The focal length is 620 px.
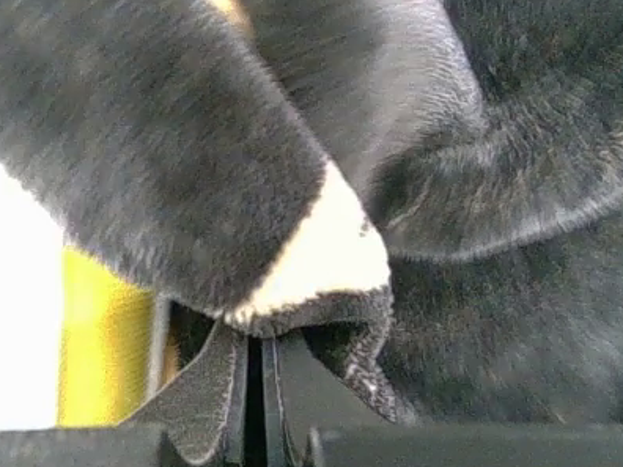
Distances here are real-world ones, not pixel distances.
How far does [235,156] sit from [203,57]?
19 millimetres

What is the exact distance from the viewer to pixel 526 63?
16.2 centimetres

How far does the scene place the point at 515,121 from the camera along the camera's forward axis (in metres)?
0.159

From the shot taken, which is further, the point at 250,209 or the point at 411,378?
the point at 411,378

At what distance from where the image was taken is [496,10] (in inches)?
6.26

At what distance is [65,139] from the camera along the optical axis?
0.105 metres

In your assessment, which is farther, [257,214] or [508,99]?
[508,99]

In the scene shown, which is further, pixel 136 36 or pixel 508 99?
pixel 508 99

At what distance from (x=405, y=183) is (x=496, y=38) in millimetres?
44

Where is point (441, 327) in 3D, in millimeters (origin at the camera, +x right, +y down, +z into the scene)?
(34, 25, 169)

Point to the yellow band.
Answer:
(103,338)

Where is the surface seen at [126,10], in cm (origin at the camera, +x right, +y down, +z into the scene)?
(-3.3, -4.0, 10.7)

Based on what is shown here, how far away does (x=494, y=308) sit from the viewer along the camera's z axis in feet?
0.559

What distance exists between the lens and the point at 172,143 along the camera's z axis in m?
0.110

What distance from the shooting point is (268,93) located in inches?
4.49

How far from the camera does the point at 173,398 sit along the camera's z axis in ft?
0.291

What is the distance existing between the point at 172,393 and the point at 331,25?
8.3cm

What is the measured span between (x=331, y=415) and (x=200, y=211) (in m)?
0.047
